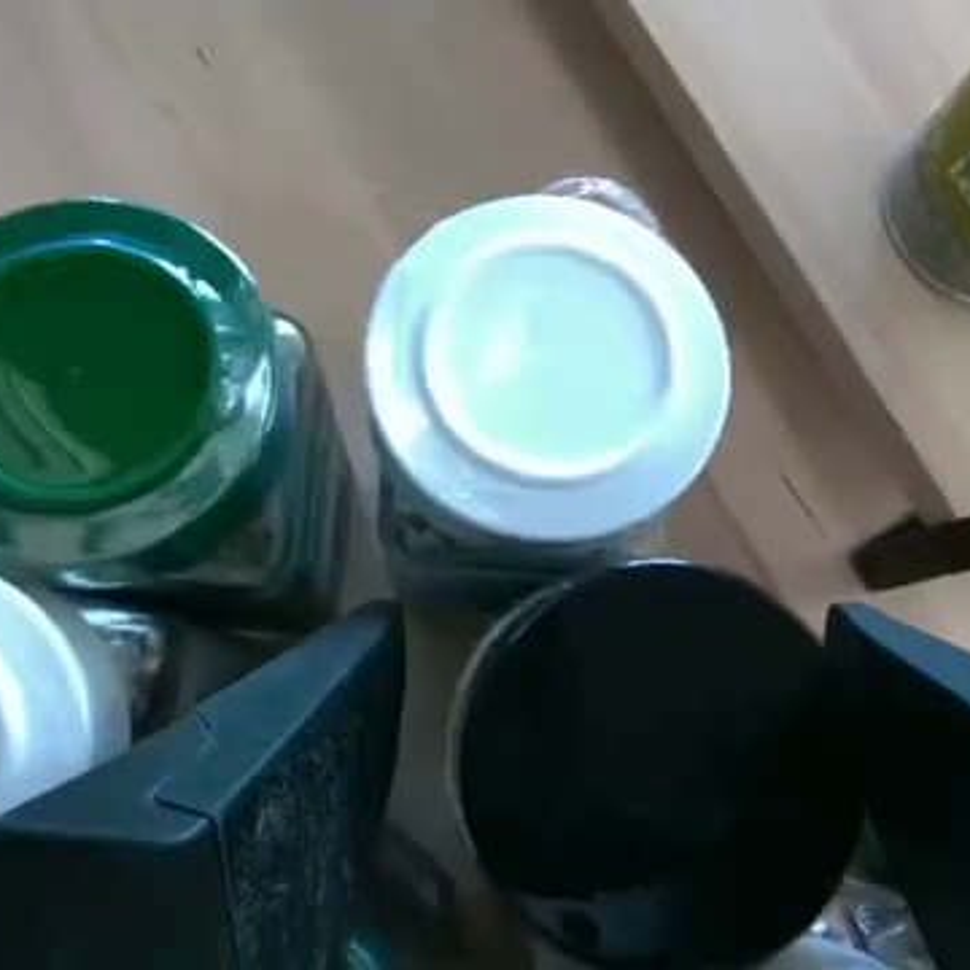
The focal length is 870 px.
fingertips → the green-capped jar near column 109, row 440	6.4cm
claw alignment to the white-capped jar near column 548, row 351	Left 0.9cm, then up 3.5cm
